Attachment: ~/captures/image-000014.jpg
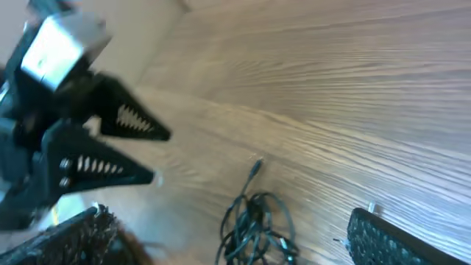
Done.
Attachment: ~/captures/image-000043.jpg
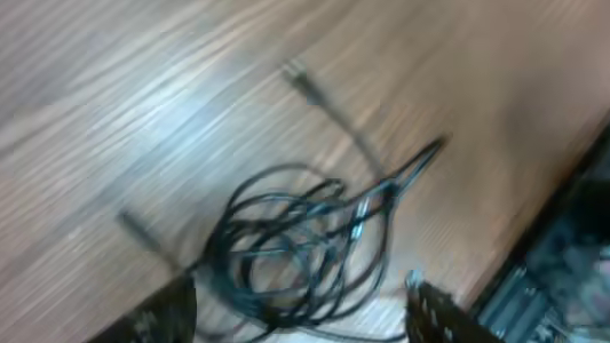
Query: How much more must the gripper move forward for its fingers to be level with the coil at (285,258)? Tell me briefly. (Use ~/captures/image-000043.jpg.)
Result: About 0.166 meters, forward only.
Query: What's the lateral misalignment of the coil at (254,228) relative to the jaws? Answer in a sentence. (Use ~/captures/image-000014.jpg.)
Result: My estimate is 0.030 meters to the right.
